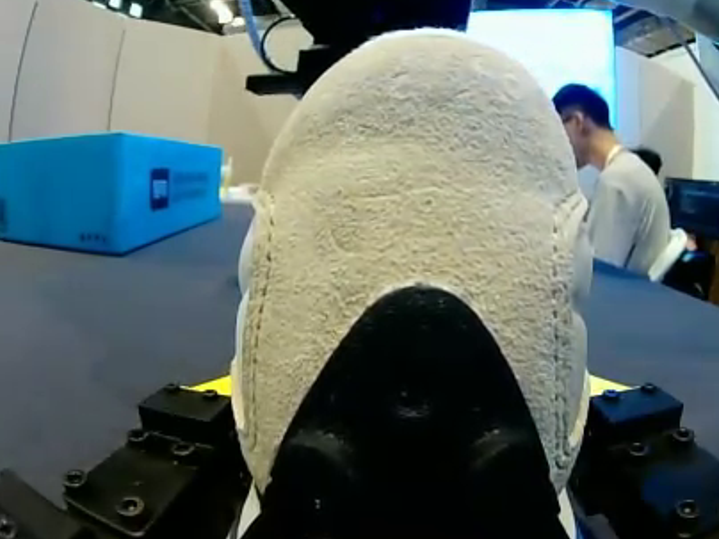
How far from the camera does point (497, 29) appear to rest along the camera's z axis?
159.6 centimetres

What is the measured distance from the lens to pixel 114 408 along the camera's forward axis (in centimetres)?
13.7

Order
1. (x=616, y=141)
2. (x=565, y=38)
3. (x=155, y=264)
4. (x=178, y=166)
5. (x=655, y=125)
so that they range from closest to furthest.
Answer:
1. (x=155, y=264)
2. (x=178, y=166)
3. (x=616, y=141)
4. (x=565, y=38)
5. (x=655, y=125)

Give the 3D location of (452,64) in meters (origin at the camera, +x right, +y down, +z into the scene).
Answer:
(0.016, -0.037, 0.060)

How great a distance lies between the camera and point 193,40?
2126 millimetres

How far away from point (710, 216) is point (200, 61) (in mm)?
3562

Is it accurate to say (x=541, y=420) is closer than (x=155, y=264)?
Yes

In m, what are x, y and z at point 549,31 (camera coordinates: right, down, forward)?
(0.934, -1.199, 1.444)

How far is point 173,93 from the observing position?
7.168ft

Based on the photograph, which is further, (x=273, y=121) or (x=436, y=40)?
(x=273, y=121)

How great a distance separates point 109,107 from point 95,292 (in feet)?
7.929

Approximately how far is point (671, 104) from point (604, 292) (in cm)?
278.7

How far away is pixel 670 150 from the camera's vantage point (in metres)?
1.931

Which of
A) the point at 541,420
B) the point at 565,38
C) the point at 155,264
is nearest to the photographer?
the point at 541,420

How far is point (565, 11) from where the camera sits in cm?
136.8

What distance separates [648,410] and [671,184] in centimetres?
270.7

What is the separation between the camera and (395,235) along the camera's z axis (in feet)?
0.202

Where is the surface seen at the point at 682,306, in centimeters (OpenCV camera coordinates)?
(31.3, 4.9, 26.9)

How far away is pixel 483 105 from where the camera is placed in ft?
0.198

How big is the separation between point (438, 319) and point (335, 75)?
4.9cm

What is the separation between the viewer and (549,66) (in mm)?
1499

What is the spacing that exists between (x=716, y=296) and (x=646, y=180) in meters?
1.777

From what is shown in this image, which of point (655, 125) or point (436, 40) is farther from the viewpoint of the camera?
point (655, 125)
